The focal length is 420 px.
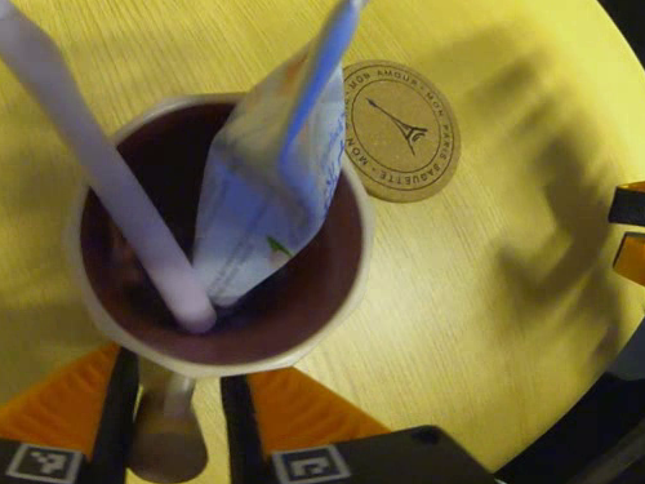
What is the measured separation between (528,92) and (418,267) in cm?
19.8

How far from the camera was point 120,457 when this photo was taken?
8.2 centimetres

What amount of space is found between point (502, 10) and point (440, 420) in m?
0.37

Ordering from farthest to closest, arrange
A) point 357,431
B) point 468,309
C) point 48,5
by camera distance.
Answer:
point 468,309
point 48,5
point 357,431

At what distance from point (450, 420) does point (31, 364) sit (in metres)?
0.26

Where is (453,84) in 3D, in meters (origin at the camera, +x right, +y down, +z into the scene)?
(0.101, -0.117, 0.267)

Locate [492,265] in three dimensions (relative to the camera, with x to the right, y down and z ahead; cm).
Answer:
(11.8, 2.2, 26.8)

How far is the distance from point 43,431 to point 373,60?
0.886 ft

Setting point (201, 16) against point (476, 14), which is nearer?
point (201, 16)

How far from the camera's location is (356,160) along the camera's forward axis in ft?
0.76

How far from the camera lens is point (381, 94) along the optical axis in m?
0.24

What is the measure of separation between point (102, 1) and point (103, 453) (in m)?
0.26

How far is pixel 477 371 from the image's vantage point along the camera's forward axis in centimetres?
26.0

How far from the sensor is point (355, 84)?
23.7 centimetres

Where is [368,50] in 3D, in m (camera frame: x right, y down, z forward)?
(0.037, -0.135, 0.243)

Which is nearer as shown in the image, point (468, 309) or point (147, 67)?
point (147, 67)

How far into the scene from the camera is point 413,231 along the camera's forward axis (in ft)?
0.80

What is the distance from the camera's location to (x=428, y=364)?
0.24m

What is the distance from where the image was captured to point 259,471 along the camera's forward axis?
80 mm

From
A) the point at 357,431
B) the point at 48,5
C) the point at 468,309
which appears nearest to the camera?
the point at 357,431

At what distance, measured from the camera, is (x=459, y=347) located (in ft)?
0.83

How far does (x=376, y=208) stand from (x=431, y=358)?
0.11 meters

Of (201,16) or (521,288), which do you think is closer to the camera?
(201,16)
